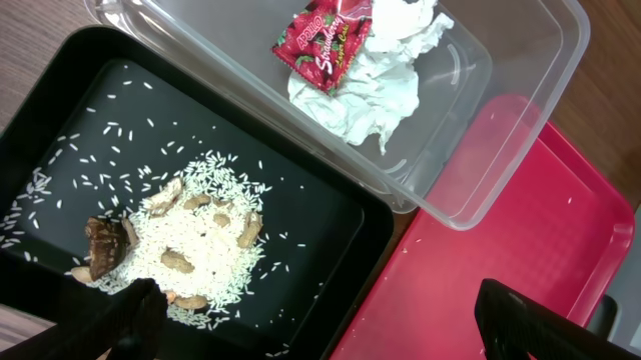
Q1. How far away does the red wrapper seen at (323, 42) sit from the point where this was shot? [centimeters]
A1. Approx. 25.2 cm

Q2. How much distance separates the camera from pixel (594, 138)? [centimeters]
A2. Approx. 39.8 cm

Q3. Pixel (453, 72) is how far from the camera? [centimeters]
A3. Approx. 31.8 cm

